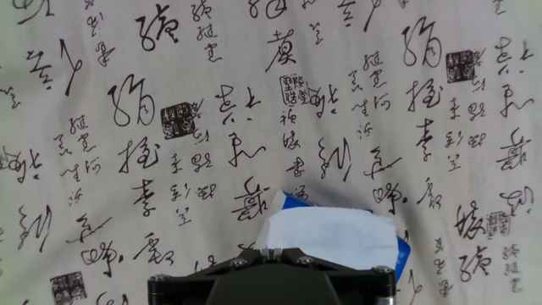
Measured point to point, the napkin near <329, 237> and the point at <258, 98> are 14.8 centimeters apart.
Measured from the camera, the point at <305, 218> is 34.5 centimeters away.
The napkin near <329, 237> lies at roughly 34.9 centimeters from the camera.
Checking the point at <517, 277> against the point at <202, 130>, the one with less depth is the point at <202, 130>.
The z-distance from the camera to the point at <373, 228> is 36.3 centimeters.
